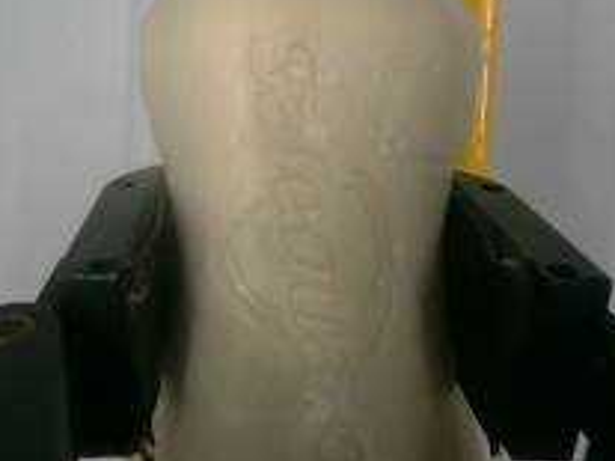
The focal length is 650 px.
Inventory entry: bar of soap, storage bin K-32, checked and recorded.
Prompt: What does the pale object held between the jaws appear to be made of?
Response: It appears to be made of solid soap.

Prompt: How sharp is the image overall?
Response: Somewhat soft and grainy

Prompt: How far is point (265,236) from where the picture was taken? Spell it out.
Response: seven centimetres

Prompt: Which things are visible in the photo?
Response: The photo shows a pale bar of soap with embossed lettering, black gripper jaws, a yellow object behind the bar, and a plain greyish background.

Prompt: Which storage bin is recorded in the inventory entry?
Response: Bin K-32

